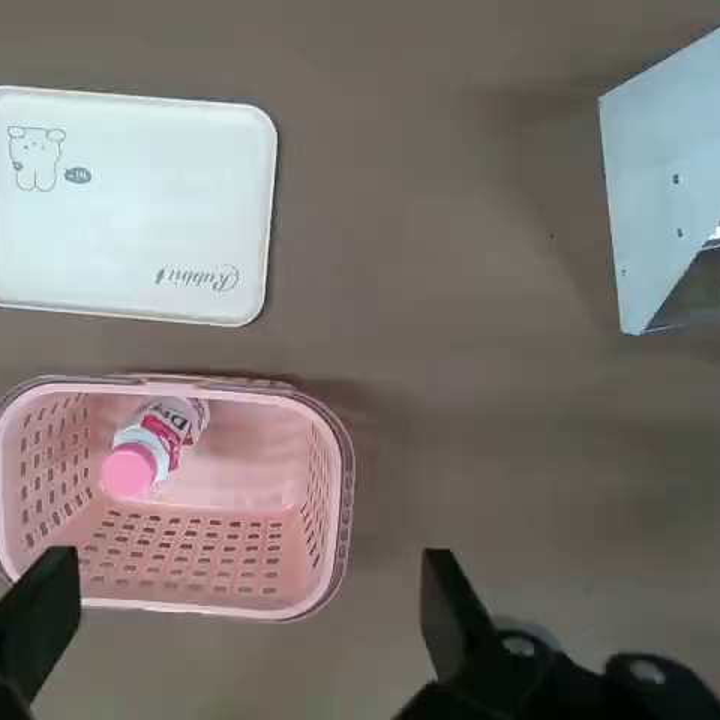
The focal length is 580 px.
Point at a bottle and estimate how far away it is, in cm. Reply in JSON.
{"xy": [167, 426], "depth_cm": 49.3}
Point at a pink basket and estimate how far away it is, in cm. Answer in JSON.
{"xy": [240, 536], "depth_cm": 61.5}
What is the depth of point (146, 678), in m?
0.691
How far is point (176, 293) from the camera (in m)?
0.613
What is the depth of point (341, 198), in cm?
59.4
